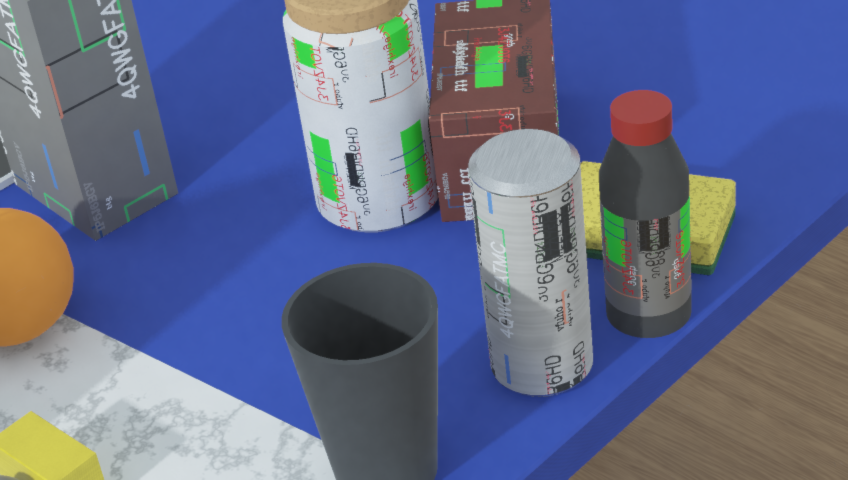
The actual length of the can located at [532, 260] is close to 0.14 m.
A gripper closing on the bottle located at [645, 219] needs an opening of about 0.05 m.
From where the picture was taken, the cup located at [375, 394] is about 0.76 m away.
Measured across, the can located at [532, 260] comes to 0.05 m.
In this image, the depth of the box located at [486, 85] is roughly 0.97 m.
